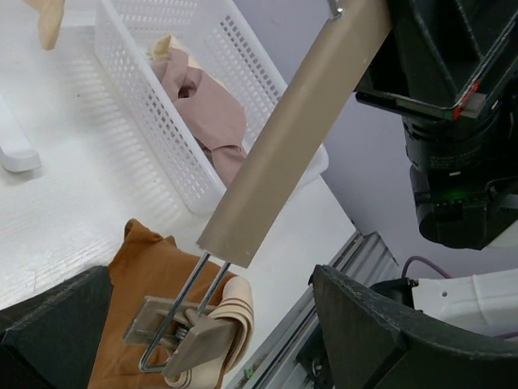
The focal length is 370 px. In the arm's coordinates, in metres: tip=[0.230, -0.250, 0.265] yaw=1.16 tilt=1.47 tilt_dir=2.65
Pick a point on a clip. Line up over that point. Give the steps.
Clip: pixel (200, 339)
Going straight down, the gripper lands at: (211, 271)
Gap right in the image ≈ 0.006 m (measured parallel to the ground, though from here the point appears left of the landing spot)
Gap up in the image ≈ -0.023 m
Image right, in the arm's axes = (cos(yaw), sin(yaw)) = (cos(1.16), sin(1.16)) = (0.399, 0.917)
Image up, in the arm's axes = (-sin(yaw), cos(yaw)) = (-0.917, 0.399)
Move = gap right × image right + gap up × image up = 0.006 × (0.399, 0.917) + (-0.023) × (-0.917, 0.399) = (0.023, -0.004) m
Target = tip + move = (0.230, -0.250) + (0.023, -0.004) = (0.253, -0.254) m
Length of the move = √(0.023² + (-0.004)²) = 0.023 m
Lined up already (within 0.02 m)? 0.023 ≥ 0.02, so no
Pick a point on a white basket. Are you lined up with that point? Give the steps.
White basket: pixel (157, 122)
Going straight down, the gripper lands at: (211, 271)
Gap right in the image ≈ 0.042 m (measured parallel to the ground, though from here the point appears left of the landing spot)
Gap up in the image ≈ 0.280 m
Image right, in the arm's axes = (cos(yaw), sin(yaw)) = (cos(1.16), sin(1.16)) = (0.399, 0.917)
Image up, in the arm's axes = (-sin(yaw), cos(yaw)) = (-0.917, 0.399)
Move = gap right × image right + gap up × image up = 0.042 × (0.399, 0.917) + 0.280 × (-0.917, 0.399) = (-0.240, 0.150) m
Target = tip + move = (0.230, -0.250) + (-0.240, 0.150) = (-0.010, -0.100) m
Length of the move = √((-0.240)² + 0.150²) = 0.283 m
Lined up (within 0.02 m)? 0.283 ≥ 0.02, so no
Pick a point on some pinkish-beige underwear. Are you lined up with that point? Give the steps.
Pinkish-beige underwear: pixel (204, 104)
Going straight down, the gripper lands at: (211, 271)
Gap right in the image ≈ 0.104 m
Gap up in the image ≈ 0.352 m
Image right, in the arm's axes = (cos(yaw), sin(yaw)) = (cos(1.16), sin(1.16)) = (0.399, 0.917)
Image up, in the arm's axes = (-sin(yaw), cos(yaw)) = (-0.917, 0.399)
Move = gap right × image right + gap up × image up = 0.104 × (0.399, 0.917) + 0.352 × (-0.917, 0.399) = (-0.281, 0.236) m
Target = tip + move = (0.230, -0.250) + (-0.281, 0.236) = (-0.051, -0.014) m
Length of the move = √((-0.281)² + 0.236²) = 0.367 m
Lined up (within 0.02 m)? 0.367 ≥ 0.02, so no
